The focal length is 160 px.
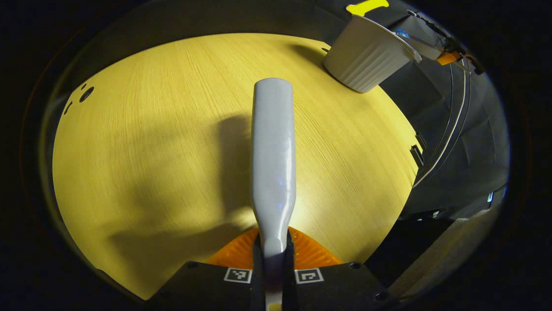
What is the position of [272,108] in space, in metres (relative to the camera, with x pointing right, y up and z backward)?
(-0.003, 0.044, -0.124)

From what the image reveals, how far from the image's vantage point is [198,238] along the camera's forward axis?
13.7cm

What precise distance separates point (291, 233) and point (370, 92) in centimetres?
53.1

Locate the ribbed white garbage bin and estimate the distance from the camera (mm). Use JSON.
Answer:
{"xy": [365, 58], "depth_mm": 253}

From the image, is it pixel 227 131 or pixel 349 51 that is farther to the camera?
pixel 349 51

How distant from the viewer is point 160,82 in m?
0.19

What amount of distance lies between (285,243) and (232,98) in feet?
0.74

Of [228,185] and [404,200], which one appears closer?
[228,185]

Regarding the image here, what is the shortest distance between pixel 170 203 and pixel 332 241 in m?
0.23

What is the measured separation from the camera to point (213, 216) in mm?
154

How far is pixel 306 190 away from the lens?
0.20 meters

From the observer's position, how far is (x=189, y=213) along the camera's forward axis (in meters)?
0.15

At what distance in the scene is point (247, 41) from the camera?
309 mm

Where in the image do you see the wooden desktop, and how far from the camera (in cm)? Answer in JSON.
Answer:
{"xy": [158, 151], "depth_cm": 15.6}

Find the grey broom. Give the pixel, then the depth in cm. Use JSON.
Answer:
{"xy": [273, 160], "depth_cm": 11.3}

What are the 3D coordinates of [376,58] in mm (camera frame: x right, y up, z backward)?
(232, 257, -235)

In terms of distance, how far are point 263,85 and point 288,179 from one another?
9.6 centimetres

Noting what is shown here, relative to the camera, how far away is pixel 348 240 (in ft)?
0.64

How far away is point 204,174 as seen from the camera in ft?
0.55

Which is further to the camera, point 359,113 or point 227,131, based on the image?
point 359,113
